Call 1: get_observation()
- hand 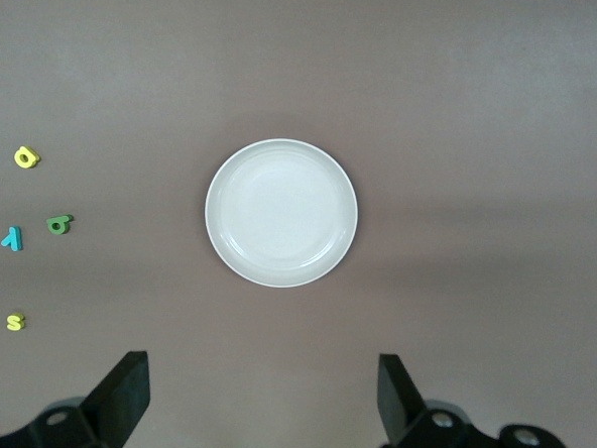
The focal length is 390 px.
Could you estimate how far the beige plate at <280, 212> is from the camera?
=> Approximately 528 mm.
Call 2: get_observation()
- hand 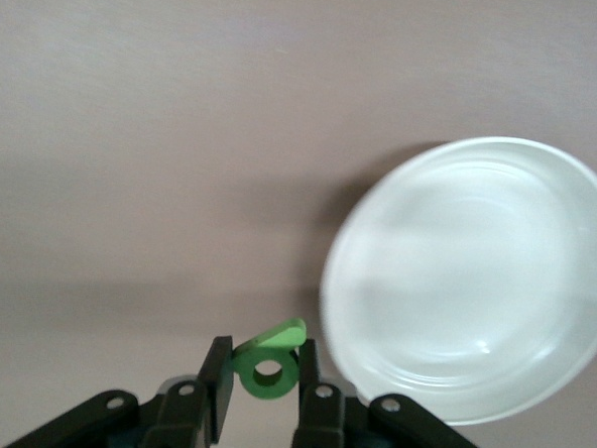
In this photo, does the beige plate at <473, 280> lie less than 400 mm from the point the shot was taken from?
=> Yes.
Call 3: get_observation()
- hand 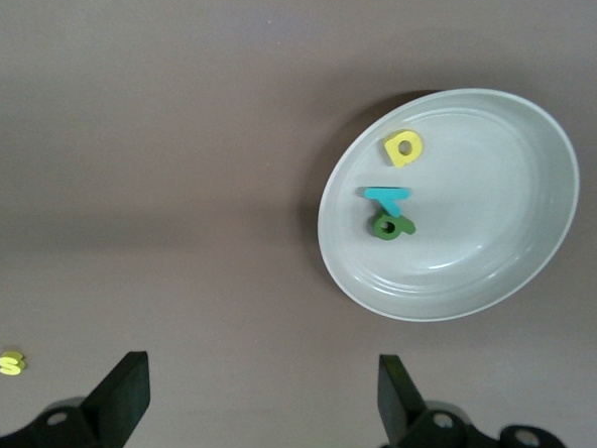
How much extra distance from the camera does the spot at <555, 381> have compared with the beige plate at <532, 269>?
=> Approximately 94 mm.
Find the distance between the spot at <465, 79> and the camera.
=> Approximately 275 mm.
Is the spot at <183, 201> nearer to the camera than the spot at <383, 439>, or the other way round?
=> The spot at <183, 201>.
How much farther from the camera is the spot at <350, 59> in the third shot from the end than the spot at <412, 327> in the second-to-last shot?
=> 208 mm.
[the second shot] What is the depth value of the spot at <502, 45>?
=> Approximately 235 mm.
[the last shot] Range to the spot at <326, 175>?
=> Approximately 306 mm.
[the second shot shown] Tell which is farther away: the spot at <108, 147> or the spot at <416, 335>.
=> The spot at <416, 335>.
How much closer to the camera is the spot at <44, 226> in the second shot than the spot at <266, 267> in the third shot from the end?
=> 303 mm.
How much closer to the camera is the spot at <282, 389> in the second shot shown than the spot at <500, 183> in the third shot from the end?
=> 366 mm.
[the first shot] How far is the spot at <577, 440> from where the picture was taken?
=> Approximately 613 mm.
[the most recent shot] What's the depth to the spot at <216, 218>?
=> Approximately 320 mm.
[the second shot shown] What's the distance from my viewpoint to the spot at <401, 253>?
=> Approximately 259 mm.
